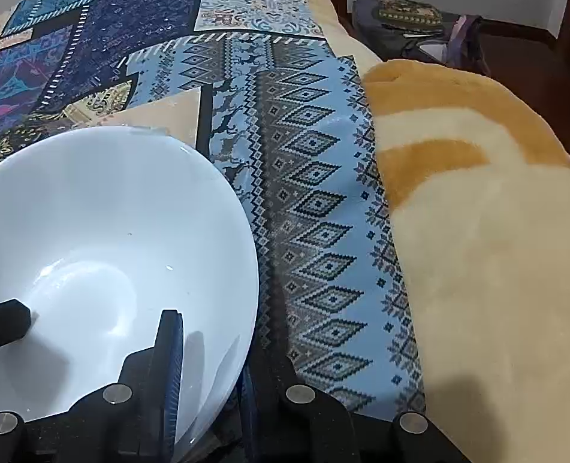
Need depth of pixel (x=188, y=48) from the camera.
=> 11.5 in
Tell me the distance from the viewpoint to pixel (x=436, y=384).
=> 4.5 in
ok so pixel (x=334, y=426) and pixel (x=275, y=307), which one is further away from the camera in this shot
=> pixel (x=275, y=307)
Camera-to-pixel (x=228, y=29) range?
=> 12.1 in
